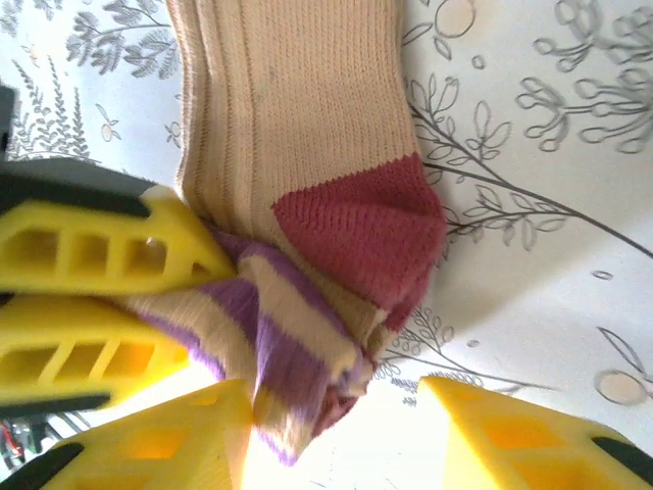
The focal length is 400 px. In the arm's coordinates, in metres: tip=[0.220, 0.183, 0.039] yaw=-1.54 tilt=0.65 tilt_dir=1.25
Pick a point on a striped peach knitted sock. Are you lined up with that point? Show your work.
Striped peach knitted sock: at (302, 162)
Spot straight below the gripper: (334, 396)
Offset right in the picture: about -0.024 m
Offset up in the picture: about 0.053 m
Picture right, in the arm's axes = (cos(yaw), sin(yaw)) = (cos(-1.54), sin(-1.54)) = (0.031, -1.000)
Picture up, in the arm's axes = (-sin(yaw), cos(yaw)) = (1.000, 0.031)
Move = offset right * picture right + offset up * picture up = -0.024 * (0.031, -1.000) + 0.053 * (1.000, 0.031) = (0.052, 0.026) m
Goal = tip + move = (0.220, 0.183) + (0.052, 0.026) = (0.272, 0.209) m
Distance to move = sqrt(0.052^2 + 0.026^2) = 0.058 m
Lined up (within 0.02 m)? 0.058 >= 0.02, so no
